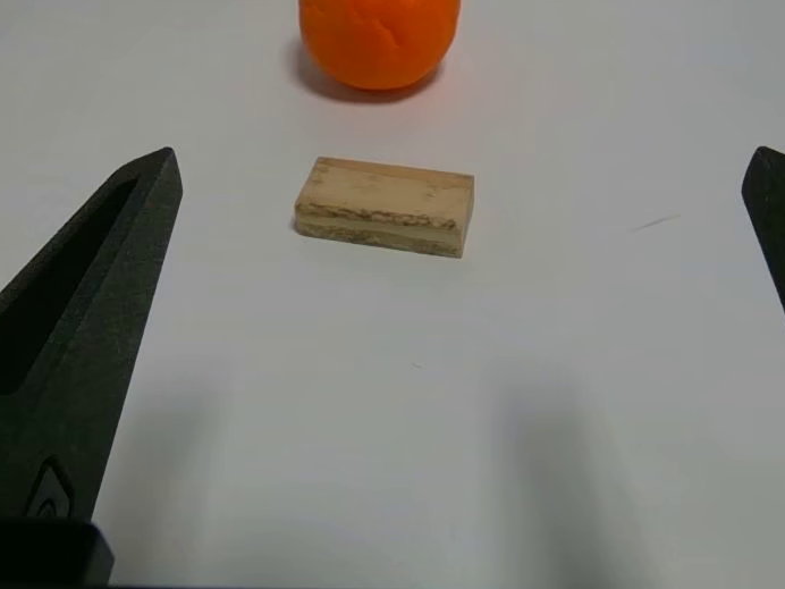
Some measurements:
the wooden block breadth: 3.2 centimetres
